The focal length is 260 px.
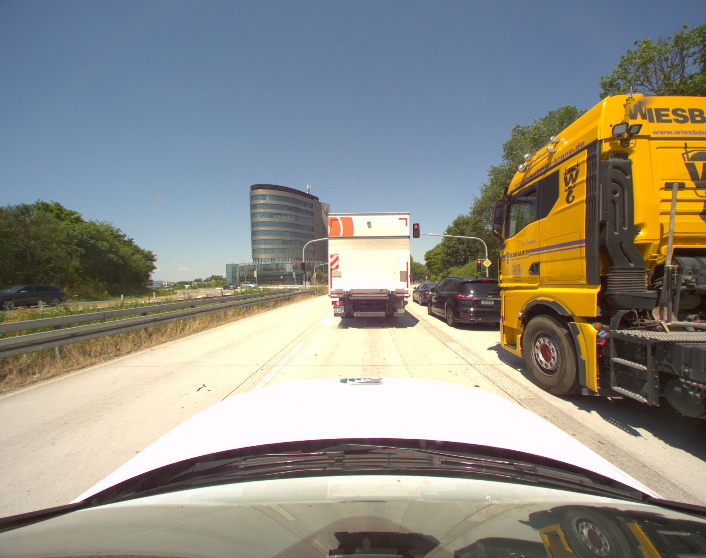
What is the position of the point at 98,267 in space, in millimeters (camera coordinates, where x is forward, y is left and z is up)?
(33112, 32542, 1160)

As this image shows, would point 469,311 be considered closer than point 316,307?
Yes

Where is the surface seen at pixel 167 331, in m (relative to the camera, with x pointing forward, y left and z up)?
(7.67, 5.53, -1.54)

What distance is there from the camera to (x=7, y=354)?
4.22 m

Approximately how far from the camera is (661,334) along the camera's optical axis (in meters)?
2.49

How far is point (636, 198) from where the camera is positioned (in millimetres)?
2937

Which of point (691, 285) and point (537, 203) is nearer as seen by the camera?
point (691, 285)

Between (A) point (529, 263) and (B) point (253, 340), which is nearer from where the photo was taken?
(A) point (529, 263)

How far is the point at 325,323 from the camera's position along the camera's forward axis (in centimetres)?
956

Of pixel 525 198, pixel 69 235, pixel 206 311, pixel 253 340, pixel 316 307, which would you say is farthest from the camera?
pixel 69 235

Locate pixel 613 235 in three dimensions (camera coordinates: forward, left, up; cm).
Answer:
(291, -282, 46)

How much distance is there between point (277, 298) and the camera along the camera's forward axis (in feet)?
54.8

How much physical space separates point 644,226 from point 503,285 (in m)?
2.04

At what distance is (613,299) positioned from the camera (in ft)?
9.46

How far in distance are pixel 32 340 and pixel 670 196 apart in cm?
937

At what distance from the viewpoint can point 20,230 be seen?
21306mm

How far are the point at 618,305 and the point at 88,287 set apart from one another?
36.7 meters

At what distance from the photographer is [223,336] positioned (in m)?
7.49

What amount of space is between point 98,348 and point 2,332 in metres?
1.53

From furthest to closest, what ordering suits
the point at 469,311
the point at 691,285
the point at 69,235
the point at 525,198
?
the point at 69,235
the point at 469,311
the point at 525,198
the point at 691,285

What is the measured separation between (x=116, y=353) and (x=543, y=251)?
8.22m

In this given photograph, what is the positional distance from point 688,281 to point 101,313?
989 cm

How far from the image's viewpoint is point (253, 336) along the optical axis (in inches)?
293
